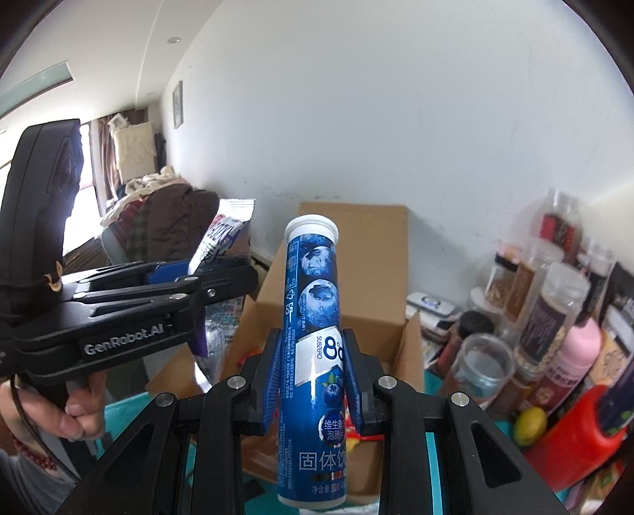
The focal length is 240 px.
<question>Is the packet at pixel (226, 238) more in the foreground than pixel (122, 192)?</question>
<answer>yes</answer>
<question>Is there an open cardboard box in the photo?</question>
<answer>Yes, an open cardboard box is visible behind the gripper.</answer>
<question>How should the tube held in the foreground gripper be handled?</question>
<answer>It should be gripped gently around its middle and kept upright so that it is neither crushed nor dropped.</answer>
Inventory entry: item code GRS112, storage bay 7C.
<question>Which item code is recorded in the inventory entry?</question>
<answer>The recorded item code is GRS112.</answer>
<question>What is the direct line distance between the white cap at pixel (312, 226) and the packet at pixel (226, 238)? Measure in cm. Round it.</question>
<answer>5cm</answer>
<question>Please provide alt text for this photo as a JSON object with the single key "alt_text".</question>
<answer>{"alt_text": "A black gripper holds a blue tube with a white cap in front of an open cardboard box, with assorted jars and bottles to the right."}</answer>
